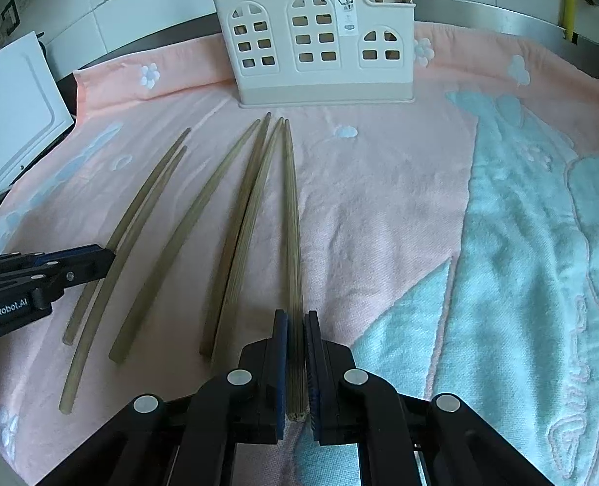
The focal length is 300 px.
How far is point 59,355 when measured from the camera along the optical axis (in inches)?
5.05

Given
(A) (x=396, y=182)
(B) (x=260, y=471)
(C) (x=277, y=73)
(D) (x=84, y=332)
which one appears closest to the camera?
(B) (x=260, y=471)

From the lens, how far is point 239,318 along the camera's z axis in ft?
0.440

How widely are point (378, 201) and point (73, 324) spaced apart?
0.670ft

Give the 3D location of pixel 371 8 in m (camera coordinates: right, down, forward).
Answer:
(0.066, -0.210, 0.203)

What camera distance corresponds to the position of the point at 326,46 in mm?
239

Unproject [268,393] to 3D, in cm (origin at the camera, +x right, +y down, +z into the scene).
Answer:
(-0.8, 4.1, 7.4)

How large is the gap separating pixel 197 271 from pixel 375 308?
95 millimetres

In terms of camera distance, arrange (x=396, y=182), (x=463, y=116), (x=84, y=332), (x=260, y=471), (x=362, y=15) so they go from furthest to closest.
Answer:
(x=463, y=116) > (x=362, y=15) > (x=396, y=182) > (x=84, y=332) > (x=260, y=471)

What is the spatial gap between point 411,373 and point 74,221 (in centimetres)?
28.2

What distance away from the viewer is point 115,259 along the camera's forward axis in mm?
175

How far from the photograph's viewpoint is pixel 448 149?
0.205 meters

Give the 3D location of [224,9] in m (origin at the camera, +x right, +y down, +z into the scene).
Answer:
(-0.072, -0.230, 0.222)

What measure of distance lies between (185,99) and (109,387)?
386 mm

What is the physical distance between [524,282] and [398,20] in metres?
0.241

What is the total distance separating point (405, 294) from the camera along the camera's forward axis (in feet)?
0.433

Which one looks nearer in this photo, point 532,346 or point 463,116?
point 532,346

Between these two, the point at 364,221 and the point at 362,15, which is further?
the point at 362,15

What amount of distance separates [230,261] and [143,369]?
0.073m

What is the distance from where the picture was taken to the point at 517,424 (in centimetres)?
7.9

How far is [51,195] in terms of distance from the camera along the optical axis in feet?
0.887

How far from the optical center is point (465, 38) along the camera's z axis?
0.274m

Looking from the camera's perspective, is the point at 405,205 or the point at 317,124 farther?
the point at 317,124
